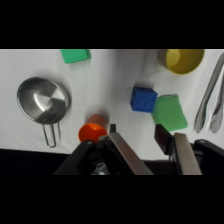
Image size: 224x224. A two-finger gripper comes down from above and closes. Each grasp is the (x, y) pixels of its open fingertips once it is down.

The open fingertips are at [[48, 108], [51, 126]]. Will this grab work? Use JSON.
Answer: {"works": true}

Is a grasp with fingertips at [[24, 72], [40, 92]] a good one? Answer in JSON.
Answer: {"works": true}

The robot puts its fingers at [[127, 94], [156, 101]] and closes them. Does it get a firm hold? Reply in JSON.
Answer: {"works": true}

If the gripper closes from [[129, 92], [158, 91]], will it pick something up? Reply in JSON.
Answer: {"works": true}

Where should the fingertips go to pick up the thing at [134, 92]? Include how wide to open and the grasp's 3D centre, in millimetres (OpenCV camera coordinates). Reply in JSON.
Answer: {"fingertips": [[138, 112], [146, 84]], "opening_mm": 86, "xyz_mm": [86, -42, 349]}

